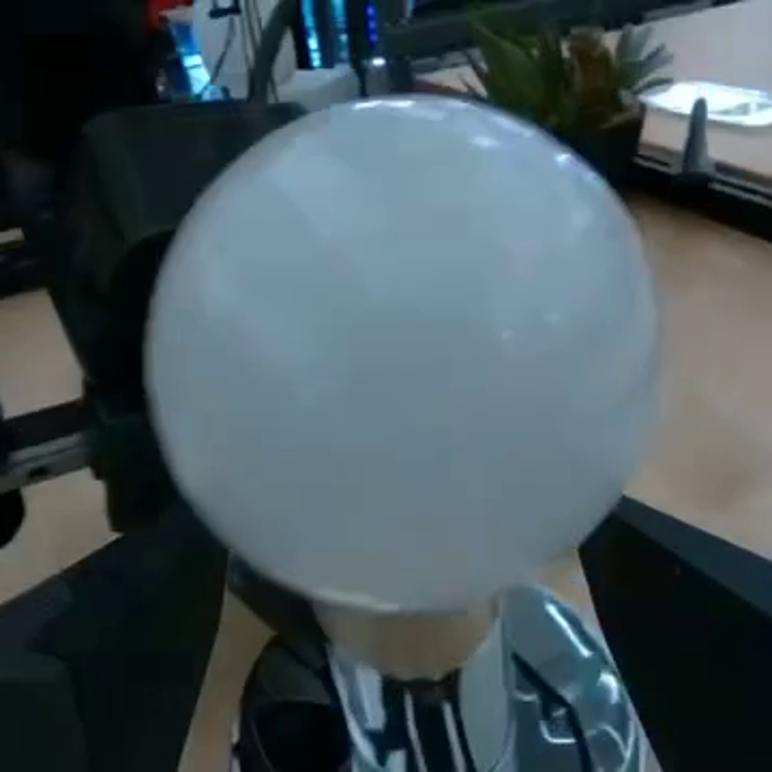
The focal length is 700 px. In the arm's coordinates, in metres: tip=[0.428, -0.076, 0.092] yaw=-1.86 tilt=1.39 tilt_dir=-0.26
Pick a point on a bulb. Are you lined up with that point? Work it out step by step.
Bulb: pixel (404, 333)
Going straight down, the gripper lands: below the image
Gap right in the image ≈ 0.003 m
Gap up in the image ≈ -0.022 m (as if seen from straight overhead; perspective puts the point's pixel above the landing spot)
Image right, in the arm's axes = (cos(yaw), sin(yaw)) = (cos(-1.86), sin(-1.86)) = (-0.285, -0.958)
Image up, in the arm's axes = (-sin(yaw), cos(yaw)) = (0.958, -0.285)
Move = gap right × image right + gap up × image up = 0.003 × (-0.285, -0.958) + (-0.022) × (0.958, -0.285) = (-0.022, 0.003) m
Target = tip + move = (0.428, -0.076) + (-0.022, 0.003) = (0.406, -0.073) m
Distance to move = √((-0.022)² + 0.003²) = 0.022 m
Lined up (within 0.02 m)? 0.022 ≥ 0.02, so no
